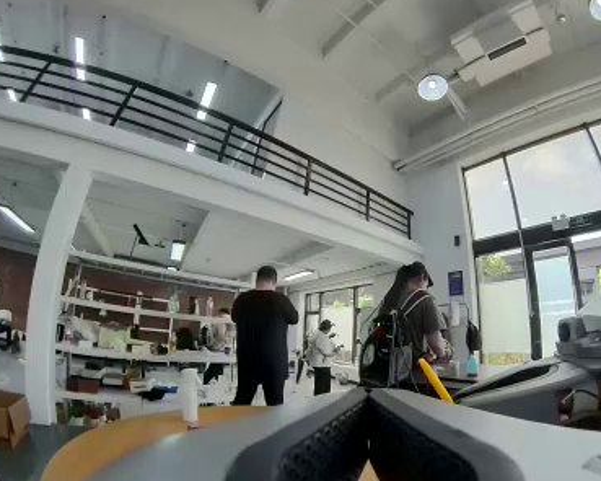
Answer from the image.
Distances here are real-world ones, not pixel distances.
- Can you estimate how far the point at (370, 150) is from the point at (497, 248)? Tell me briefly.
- I'd say 3.0 metres.
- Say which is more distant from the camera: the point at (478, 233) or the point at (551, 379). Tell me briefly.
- That would be the point at (478, 233).
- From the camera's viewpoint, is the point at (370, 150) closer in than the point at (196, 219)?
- no
